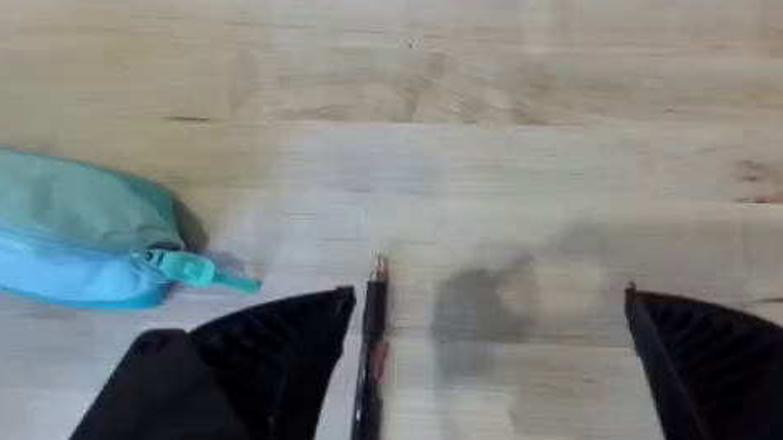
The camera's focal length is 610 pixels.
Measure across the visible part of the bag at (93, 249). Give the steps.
True size ≈ 8.6 cm
Opposite edges: (84, 306), (108, 168)
Apparent size = √((108 − 84)² + (306 − 168)²) = 140 px
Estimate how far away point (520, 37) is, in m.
0.392
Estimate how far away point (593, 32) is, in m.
0.389
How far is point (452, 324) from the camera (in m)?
0.385
